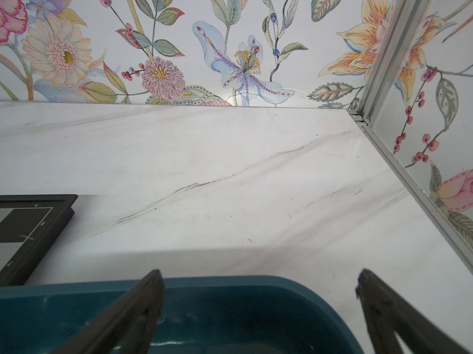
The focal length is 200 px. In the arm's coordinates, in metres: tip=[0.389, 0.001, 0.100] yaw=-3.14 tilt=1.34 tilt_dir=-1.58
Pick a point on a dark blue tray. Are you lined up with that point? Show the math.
Dark blue tray: pixel (233, 315)
Going straight down, the gripper lands at: (252, 320)
Gap right in the image: about -0.012 m
Gap up in the image: about 0.003 m
Image right, in the arm's axes = (cos(yaw), sin(yaw)) = (cos(-3.14), sin(-3.14)) = (-1.000, -0.002)
Image up, in the arm's axes = (-sin(yaw), cos(yaw)) = (0.002, -1.000)
Move = gap right * image right + gap up * image up = -0.012 * (-1.000, -0.002) + 0.003 * (0.002, -1.000) = (0.012, -0.003) m
Target = tip + move = (0.389, 0.001) + (0.012, -0.003) = (0.401, -0.002) m
Length of the move = sqrt(0.012^2 + (-0.003)^2) = 0.012 m
Lined up (within 0.02 m)? 0.012 < 0.02, so yes
